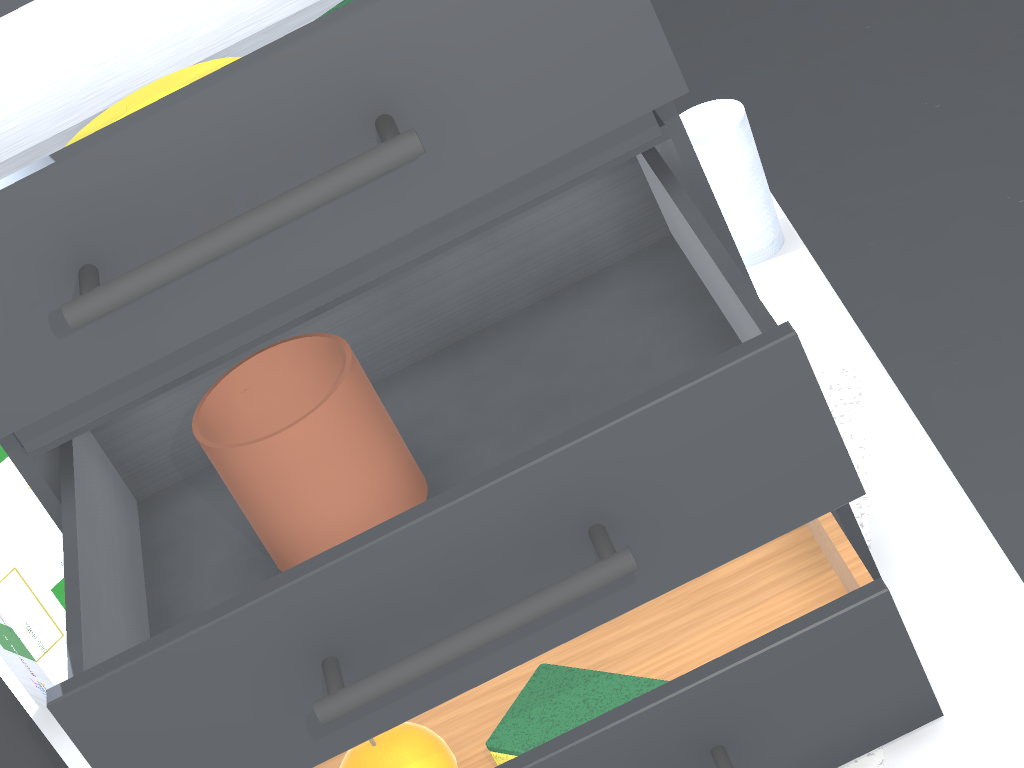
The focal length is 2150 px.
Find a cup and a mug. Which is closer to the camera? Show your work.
Cup: at (735, 176), depth ≈ 155.6 cm
Mug: at (312, 457), depth ≈ 105.6 cm
Comparison: 105.6 < 155.6
Closer: mug
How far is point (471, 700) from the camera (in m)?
1.318
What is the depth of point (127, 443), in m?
1.219
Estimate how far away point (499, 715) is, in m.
1.296
